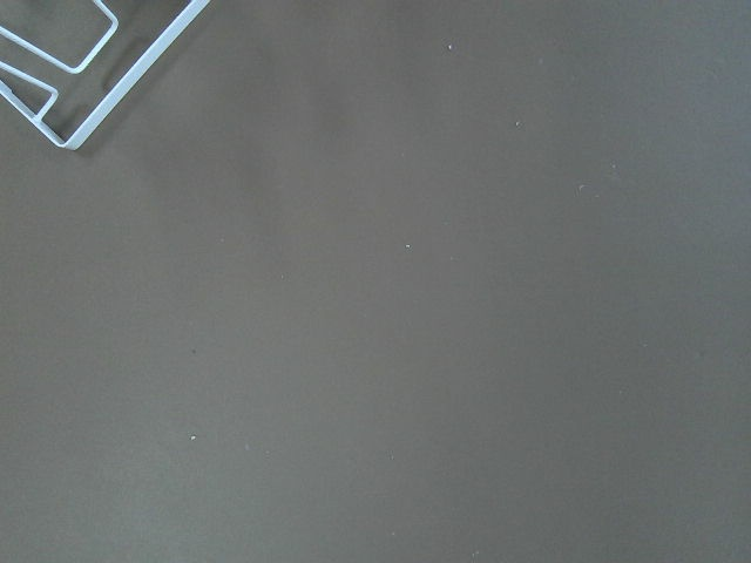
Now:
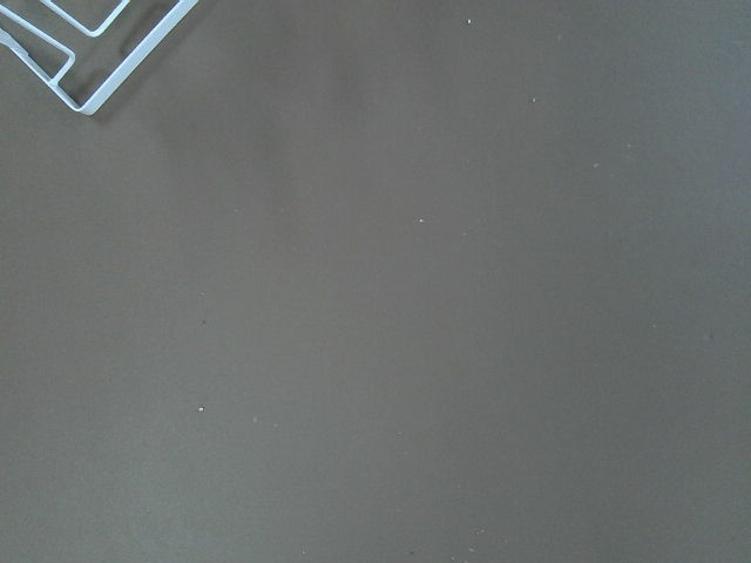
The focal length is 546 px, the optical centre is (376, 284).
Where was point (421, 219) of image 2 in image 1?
[407, 245]
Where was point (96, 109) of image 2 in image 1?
[80, 144]
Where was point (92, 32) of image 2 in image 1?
[73, 69]
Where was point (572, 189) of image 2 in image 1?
[557, 211]
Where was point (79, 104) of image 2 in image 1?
[63, 140]
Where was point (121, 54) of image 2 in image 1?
[103, 89]
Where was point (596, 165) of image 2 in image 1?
[581, 187]
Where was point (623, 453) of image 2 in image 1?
[616, 472]
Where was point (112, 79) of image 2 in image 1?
[95, 113]
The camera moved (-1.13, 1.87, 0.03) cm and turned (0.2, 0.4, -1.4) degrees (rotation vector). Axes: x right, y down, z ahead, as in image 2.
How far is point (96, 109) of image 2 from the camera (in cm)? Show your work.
Match in image 1: (80, 144)
Lens distortion: small
Without the rotation = (80, 144) rotated by (-0.2, -0.4, 1.4) degrees = (79, 138)
Disparity in y = 138 − 109 = 29 px
Pixels from centre = 138 − 284 = -146 px
Depth = (focal length × move down − pixels from centre × move ahead) ÷ disparity = (546 × 1.87 − (-146) × 0.03) ÷ 29 = (1021.02 − (-4.38)) ÷ 29 = 1025.4 ÷ 29 = 35.4 cm
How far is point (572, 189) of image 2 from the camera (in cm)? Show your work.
Match in image 1: (557, 211)
Lens distortion: small
Without the rotation = (557, 211) rotated by (-0.2, -0.4, 1.4) degrees = (554, 217)
Disparity in y = 217 − 189 = 28 px
Pixels from centre = 217 − 284 = -67 px
Depth = (focal length × move down − pixels from centre × move ahead) ÷ disparity = (546 × 1.87 − (-67) × 0.03) ÷ 28 = (1021.02 − (-2.01)) ÷ 28 = 1023.03 ÷ 28 = 36.5 cm
